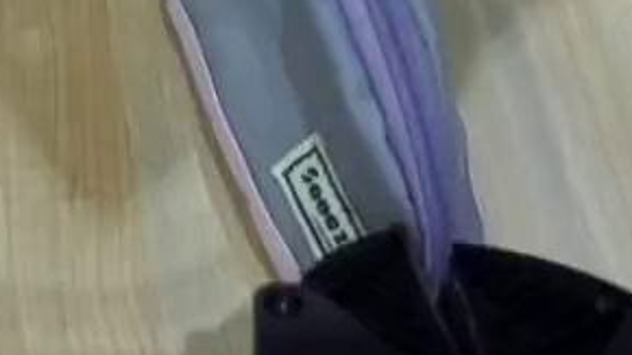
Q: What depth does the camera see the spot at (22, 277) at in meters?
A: 0.257 metres.
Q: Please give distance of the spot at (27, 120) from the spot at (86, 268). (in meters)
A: 0.058 metres.
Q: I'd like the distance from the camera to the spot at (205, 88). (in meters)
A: 0.283 metres.
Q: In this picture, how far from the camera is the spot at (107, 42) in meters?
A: 0.292 metres.
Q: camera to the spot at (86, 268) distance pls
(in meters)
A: 0.262 metres.
